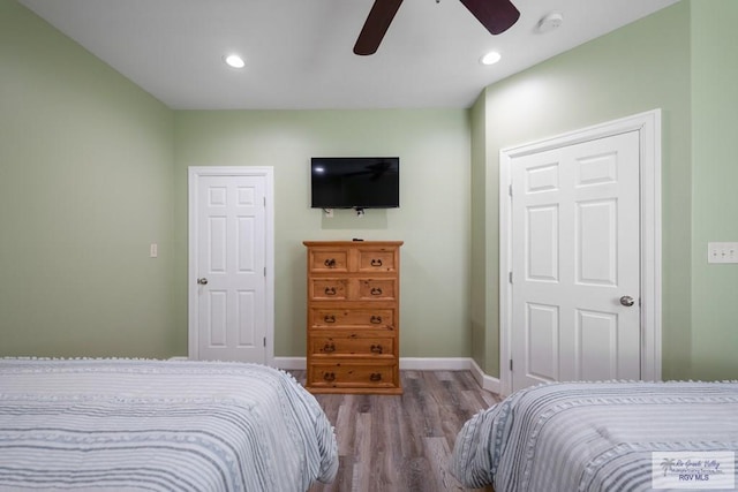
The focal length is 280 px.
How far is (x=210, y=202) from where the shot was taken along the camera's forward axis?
117 inches

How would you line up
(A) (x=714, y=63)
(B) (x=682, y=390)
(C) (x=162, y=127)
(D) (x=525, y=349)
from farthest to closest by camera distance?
(C) (x=162, y=127)
(D) (x=525, y=349)
(A) (x=714, y=63)
(B) (x=682, y=390)

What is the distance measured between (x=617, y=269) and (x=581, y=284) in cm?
23

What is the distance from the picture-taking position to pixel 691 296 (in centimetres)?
164

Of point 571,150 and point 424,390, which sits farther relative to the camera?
point 424,390

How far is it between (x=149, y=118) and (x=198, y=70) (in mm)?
805

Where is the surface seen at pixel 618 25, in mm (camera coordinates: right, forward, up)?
(1646, 1854, 1452)

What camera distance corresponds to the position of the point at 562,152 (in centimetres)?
212

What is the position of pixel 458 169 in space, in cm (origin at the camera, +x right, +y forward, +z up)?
(92, 290, 79)

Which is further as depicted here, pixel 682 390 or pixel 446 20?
pixel 446 20

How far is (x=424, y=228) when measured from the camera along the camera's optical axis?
2.91 meters

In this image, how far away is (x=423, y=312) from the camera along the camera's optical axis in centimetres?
292

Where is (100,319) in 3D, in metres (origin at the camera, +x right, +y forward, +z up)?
(-2.06, 2.16, -0.57)

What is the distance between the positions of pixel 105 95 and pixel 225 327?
2250 mm

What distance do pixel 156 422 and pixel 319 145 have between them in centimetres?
264

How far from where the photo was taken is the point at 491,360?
2.52 metres

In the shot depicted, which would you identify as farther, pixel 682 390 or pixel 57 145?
pixel 57 145

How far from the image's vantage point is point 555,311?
7.13 feet

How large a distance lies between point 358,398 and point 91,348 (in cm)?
205

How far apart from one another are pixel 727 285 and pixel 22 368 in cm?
354

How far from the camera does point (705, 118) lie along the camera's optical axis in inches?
64.3

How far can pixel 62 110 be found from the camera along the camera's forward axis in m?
1.88

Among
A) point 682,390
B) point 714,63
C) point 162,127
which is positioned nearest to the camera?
point 682,390
